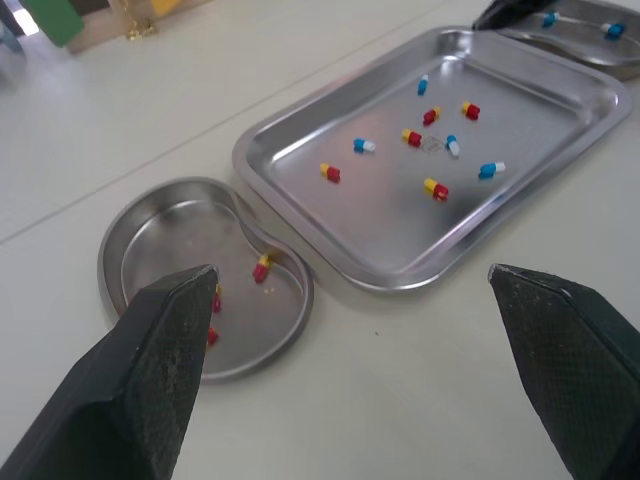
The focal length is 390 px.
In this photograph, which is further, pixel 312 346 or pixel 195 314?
pixel 312 346

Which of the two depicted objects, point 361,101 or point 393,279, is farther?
point 361,101

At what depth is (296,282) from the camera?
27.0cm

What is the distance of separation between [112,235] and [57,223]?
8.1 centimetres

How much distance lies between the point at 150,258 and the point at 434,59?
1.146 feet

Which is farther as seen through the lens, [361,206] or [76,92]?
[76,92]

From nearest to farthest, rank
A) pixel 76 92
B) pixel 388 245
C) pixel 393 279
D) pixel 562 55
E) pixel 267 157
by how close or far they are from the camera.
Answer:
pixel 393 279 < pixel 388 245 < pixel 267 157 < pixel 562 55 < pixel 76 92

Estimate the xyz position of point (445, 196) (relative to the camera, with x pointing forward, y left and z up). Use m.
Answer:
(0.305, -0.095, 0.035)

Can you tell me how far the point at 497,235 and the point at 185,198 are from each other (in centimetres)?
24.3

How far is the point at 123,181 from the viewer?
35.4cm

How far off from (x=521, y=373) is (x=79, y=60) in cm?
60.7

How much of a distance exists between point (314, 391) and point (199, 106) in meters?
0.322

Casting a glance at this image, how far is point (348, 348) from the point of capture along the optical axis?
24.3 cm

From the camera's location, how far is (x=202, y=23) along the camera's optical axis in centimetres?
53.4

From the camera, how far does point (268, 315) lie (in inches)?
10.19

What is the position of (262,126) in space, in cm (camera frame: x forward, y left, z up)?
(34.3, 5.3, 10.0)

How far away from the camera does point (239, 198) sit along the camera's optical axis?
29.7cm

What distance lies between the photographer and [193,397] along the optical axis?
84 millimetres

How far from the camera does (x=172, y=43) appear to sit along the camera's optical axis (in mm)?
508

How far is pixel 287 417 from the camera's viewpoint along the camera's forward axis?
0.221 meters

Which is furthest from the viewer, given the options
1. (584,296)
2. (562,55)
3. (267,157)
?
(562,55)

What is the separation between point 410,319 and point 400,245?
2.28 inches

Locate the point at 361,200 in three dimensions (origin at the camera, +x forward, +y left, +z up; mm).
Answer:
(314, -31, 32)
